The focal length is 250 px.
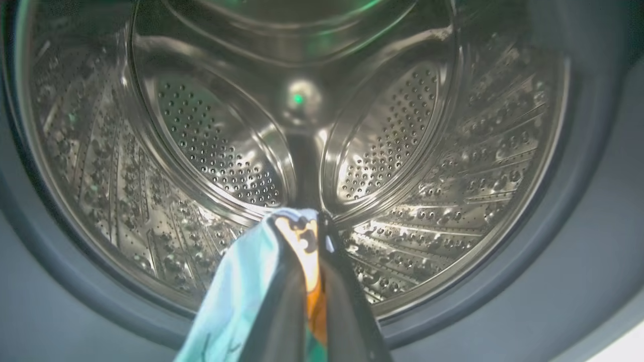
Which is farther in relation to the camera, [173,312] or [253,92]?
[253,92]

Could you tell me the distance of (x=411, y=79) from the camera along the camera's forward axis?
1.257 feet

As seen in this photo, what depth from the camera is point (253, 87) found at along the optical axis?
0.378m

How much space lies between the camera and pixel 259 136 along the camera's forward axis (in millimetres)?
412

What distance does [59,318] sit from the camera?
11.7 centimetres

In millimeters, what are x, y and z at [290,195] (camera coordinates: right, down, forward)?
(-63, 3, 446)

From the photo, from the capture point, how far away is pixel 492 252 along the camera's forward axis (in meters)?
0.185

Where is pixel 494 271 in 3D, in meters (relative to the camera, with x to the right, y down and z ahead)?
(0.125, 0.057, 0.178)

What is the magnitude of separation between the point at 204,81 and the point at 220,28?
0.263 feet

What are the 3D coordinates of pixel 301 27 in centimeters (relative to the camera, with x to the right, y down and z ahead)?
(-3.3, -23.3, 33.8)

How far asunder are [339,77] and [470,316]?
1.144 ft

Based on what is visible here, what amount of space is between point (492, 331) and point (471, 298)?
0.027 m

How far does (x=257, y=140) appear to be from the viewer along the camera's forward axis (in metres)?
0.415

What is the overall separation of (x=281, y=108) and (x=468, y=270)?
334 mm

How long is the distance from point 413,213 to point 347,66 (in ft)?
0.851

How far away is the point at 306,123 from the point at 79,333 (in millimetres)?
350

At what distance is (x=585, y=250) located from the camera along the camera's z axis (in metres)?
0.126

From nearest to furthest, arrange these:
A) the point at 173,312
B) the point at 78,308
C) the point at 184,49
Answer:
the point at 78,308 < the point at 173,312 < the point at 184,49

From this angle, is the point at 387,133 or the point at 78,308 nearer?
the point at 78,308

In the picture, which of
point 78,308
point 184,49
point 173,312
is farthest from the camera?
point 184,49

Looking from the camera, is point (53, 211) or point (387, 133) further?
point (387, 133)

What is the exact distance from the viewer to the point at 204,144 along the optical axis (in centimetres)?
40.4

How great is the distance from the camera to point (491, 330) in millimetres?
161
